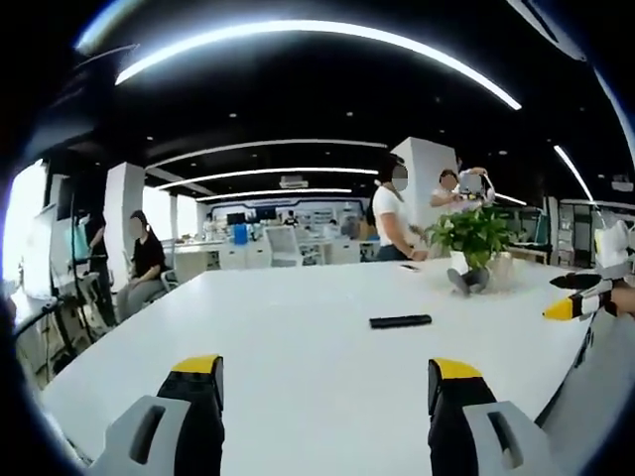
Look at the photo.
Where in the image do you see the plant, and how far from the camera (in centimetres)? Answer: column 474, row 236, 62 cm
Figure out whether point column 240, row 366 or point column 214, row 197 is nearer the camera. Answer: Point column 240, row 366
